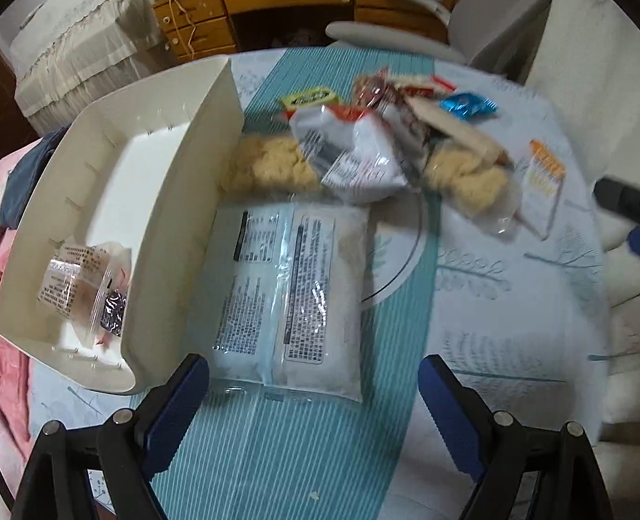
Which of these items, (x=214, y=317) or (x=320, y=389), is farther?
(x=214, y=317)

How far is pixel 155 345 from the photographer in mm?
165

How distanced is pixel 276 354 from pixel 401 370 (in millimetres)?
92

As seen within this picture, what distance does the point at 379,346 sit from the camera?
0.20m

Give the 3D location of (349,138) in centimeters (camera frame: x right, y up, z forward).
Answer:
(2.2, 9.1, 20.1)

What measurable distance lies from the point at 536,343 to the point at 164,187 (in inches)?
12.37

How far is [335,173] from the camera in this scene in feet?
0.70

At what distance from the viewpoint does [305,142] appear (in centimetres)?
21.1

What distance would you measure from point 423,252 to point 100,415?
1.174 feet

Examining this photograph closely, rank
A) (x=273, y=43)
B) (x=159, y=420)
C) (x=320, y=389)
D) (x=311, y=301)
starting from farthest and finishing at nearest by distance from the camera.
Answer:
(x=273, y=43), (x=311, y=301), (x=320, y=389), (x=159, y=420)

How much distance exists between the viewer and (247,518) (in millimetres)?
155

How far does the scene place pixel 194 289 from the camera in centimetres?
21.6

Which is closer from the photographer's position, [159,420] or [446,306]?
[159,420]

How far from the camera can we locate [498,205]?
0.23 metres

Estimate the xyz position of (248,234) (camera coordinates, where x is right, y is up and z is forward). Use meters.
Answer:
(-0.059, 0.022, 0.231)

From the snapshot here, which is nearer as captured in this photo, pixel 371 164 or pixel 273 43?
pixel 371 164

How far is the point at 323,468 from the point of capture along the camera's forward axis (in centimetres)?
17.2

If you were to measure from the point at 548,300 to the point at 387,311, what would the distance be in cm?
16.0

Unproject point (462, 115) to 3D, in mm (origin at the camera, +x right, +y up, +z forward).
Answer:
(169, 174, 280)

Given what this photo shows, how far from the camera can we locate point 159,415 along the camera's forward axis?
0.07m

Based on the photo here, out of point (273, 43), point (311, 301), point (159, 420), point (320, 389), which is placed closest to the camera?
point (159, 420)

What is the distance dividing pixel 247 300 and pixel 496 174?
24.7 centimetres

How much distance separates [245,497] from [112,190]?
1.279 ft
